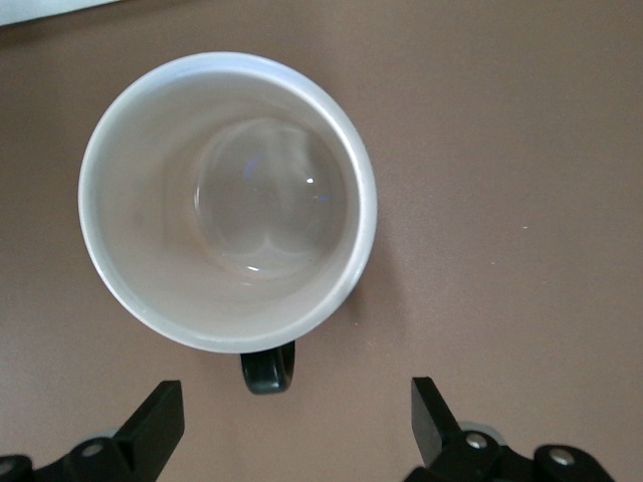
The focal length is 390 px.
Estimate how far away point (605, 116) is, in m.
0.203
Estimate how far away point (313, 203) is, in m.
0.208
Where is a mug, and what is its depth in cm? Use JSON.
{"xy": [228, 201], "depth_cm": 20.8}
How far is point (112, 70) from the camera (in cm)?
19.9
